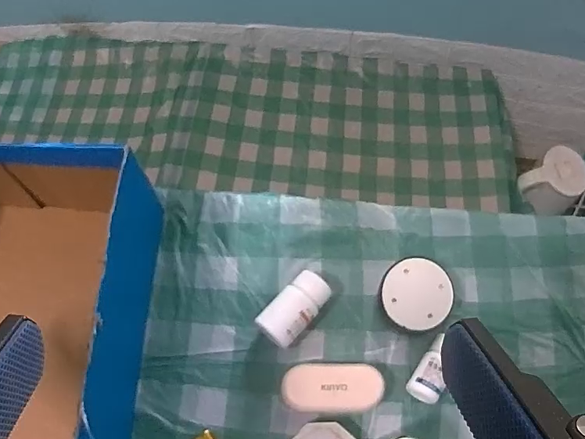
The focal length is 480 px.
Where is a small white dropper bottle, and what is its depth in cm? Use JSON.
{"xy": [428, 369], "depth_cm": 31.7}
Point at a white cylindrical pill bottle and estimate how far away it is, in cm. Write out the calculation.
Pixel: (294, 308)
Endpoints: (267, 338), (324, 278)
Apparent span = sqrt((324 - 267)**2 + (338 - 278)**2) = 83 px
Real span ~ 6.2 cm
Depth = focal length * real span / apparent span = 480 * 6.2 / 83 = 35.9 cm
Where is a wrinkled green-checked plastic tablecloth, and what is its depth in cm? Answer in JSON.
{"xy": [576, 275], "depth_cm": 35.3}
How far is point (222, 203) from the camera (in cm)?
42.3
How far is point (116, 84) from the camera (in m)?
0.956
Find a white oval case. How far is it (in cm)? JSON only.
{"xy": [333, 389], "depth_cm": 31.8}
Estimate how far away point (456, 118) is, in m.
0.824
